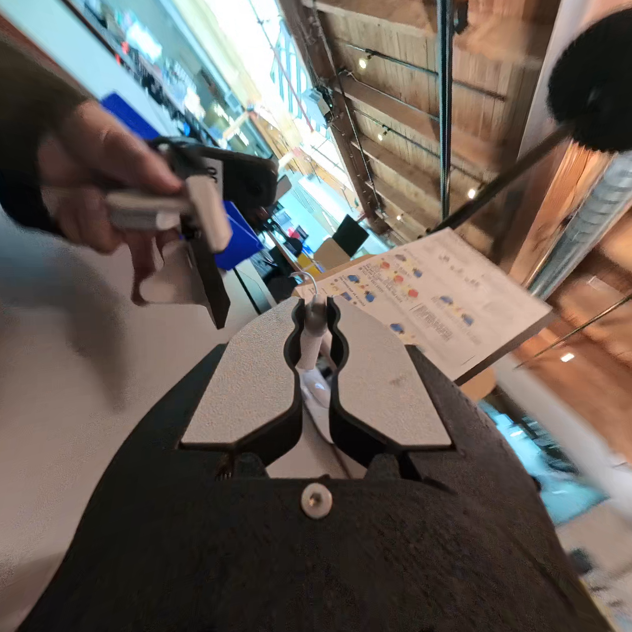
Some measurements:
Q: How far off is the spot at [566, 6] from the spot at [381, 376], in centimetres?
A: About 210.7 centimetres apart.
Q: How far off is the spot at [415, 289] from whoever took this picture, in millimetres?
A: It's roughly 522 millimetres from the lens.
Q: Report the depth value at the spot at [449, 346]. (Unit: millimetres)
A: Its depth is about 455 millimetres.
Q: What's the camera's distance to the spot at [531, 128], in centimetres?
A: The depth is 160.9 centimetres.
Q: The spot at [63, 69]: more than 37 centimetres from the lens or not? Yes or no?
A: yes
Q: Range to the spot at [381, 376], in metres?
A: About 0.082 metres.
